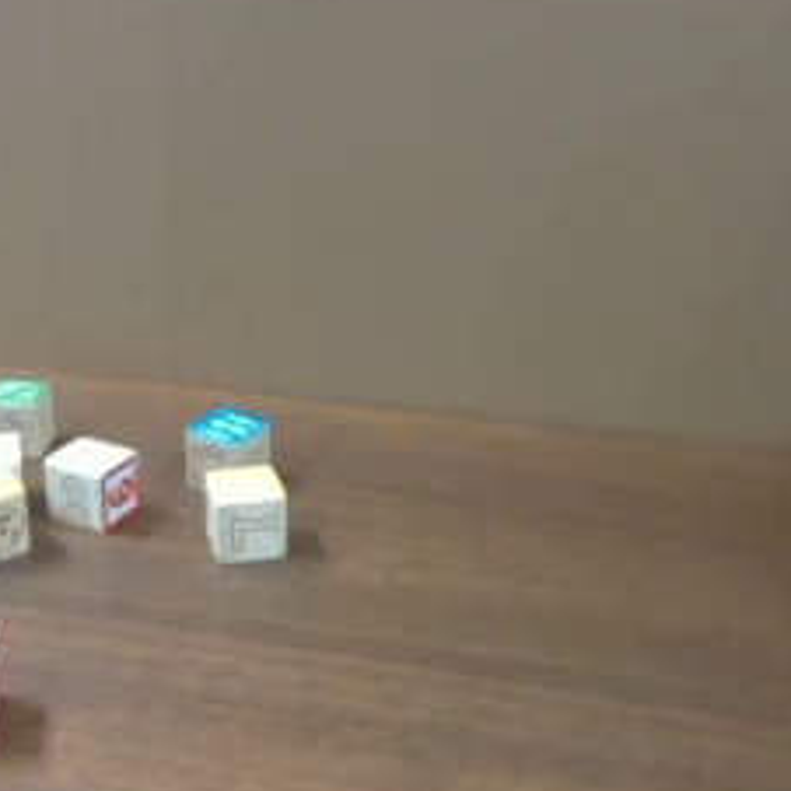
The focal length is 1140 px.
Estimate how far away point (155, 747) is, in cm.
37.8
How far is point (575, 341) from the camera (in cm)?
61.9
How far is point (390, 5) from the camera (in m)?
0.56
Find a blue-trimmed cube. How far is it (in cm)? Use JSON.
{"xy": [232, 435], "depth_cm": 53.0}
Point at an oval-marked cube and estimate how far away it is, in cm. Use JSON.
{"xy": [92, 470], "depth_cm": 49.5}
